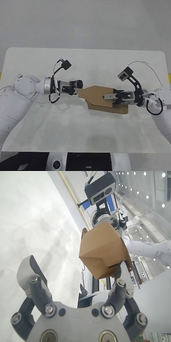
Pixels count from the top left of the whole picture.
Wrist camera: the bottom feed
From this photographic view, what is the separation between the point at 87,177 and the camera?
2.06 m

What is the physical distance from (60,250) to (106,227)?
243 millimetres

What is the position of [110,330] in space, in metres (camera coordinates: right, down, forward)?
(0.016, 0.047, 0.047)

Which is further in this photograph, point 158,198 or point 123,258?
point 158,198

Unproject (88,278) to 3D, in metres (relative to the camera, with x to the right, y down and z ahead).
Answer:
(0.071, 0.565, 1.987)

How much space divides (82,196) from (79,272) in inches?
108.99

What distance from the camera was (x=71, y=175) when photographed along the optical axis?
2.07 m

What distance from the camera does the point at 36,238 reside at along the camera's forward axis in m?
0.24

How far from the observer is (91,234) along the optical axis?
0.17 meters

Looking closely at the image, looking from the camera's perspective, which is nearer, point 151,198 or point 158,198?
point 158,198

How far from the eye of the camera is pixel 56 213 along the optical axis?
0.38 meters

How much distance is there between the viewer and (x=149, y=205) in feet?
15.29

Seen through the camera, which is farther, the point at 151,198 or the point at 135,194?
the point at 135,194

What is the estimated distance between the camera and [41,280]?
0.237 feet

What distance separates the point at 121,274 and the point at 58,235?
1.063 feet

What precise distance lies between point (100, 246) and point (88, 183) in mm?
167

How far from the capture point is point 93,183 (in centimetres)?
16.6
